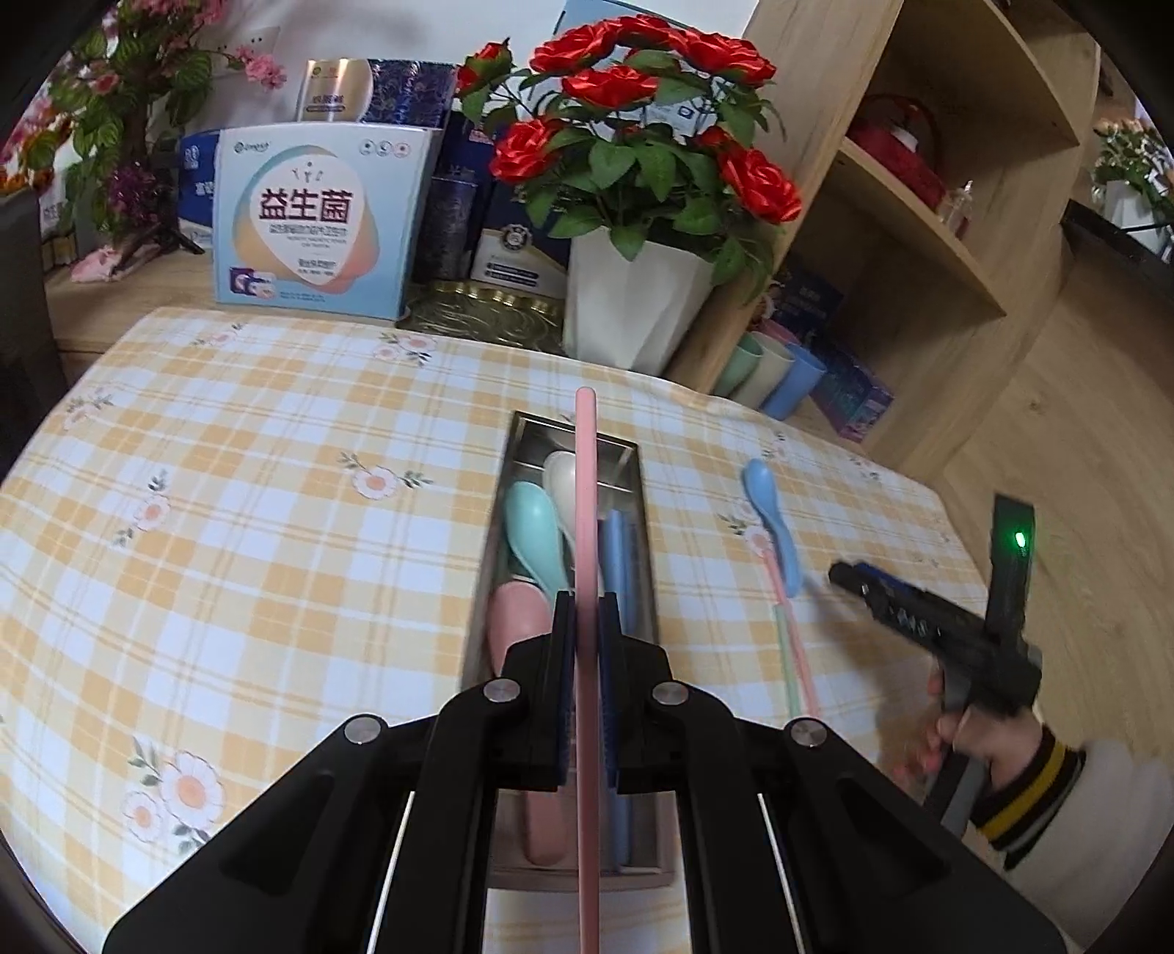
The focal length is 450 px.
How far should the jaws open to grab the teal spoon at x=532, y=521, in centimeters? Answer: It's about 3.3 centimeters across.
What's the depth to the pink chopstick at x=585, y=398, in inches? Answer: Estimated at 6.3 inches.
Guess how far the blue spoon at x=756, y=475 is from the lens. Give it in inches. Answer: I'd estimate 16.2 inches.
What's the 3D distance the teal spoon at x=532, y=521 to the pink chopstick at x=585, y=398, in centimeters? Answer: Around 13.5 centimeters, point to point.
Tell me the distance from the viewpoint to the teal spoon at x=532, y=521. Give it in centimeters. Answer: The teal spoon at x=532, y=521 sits about 28.1 centimeters away.
